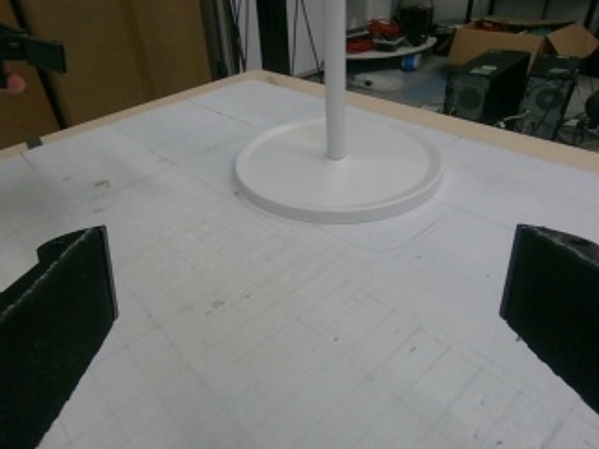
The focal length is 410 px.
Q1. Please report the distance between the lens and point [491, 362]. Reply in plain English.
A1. That's 0.235 m.

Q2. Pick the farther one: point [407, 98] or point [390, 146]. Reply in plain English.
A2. Looks like point [407, 98].

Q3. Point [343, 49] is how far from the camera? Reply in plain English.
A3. It's 0.363 m away.

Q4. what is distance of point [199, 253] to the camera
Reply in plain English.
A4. Roughly 0.323 m.

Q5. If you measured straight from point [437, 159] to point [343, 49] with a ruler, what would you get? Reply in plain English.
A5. Just about 0.139 m.

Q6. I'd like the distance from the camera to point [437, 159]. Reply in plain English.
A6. It's roughly 0.407 m from the lens.

